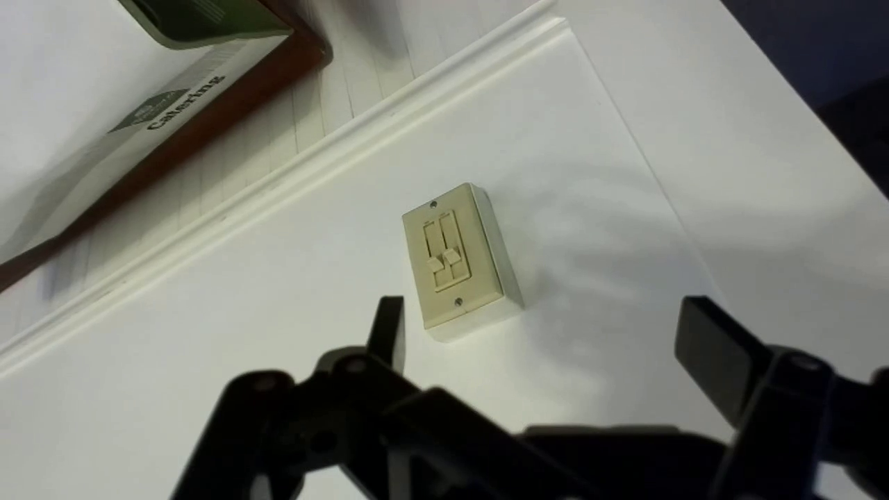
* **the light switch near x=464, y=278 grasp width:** 80 millimetres
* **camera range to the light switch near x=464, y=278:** 406 millimetres
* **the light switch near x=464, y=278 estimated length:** 118 millimetres
